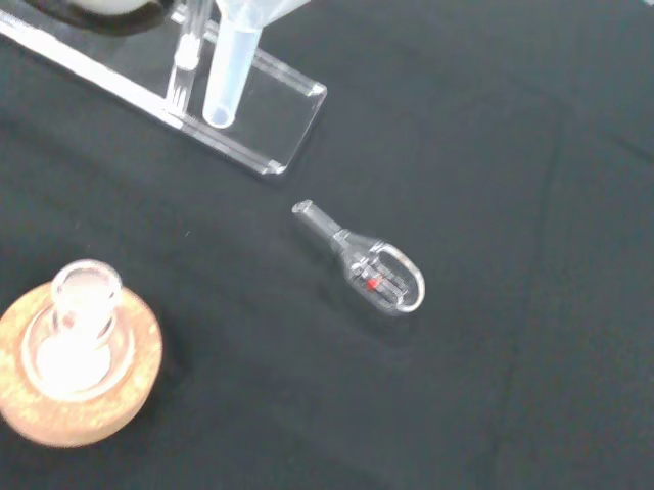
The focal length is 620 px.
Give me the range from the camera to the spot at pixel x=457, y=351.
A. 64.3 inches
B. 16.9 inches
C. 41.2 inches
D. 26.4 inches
B
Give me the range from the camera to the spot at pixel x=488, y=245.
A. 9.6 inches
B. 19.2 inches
B
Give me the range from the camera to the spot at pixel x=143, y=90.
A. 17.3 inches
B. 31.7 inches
A
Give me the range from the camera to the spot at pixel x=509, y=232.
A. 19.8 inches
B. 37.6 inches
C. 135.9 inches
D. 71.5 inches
A
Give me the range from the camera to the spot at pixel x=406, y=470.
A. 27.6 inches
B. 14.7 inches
B
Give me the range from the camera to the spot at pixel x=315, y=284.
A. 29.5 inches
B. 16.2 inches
B
